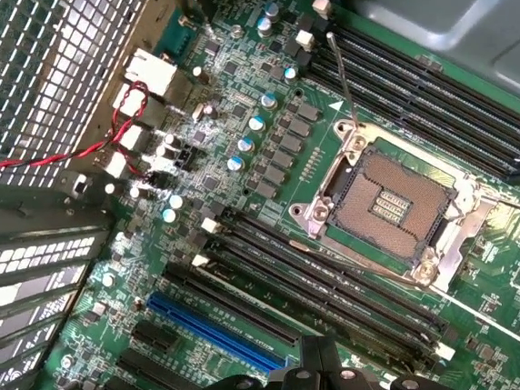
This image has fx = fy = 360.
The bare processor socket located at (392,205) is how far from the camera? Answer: 212 mm.
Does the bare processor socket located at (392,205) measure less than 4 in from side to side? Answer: Yes.
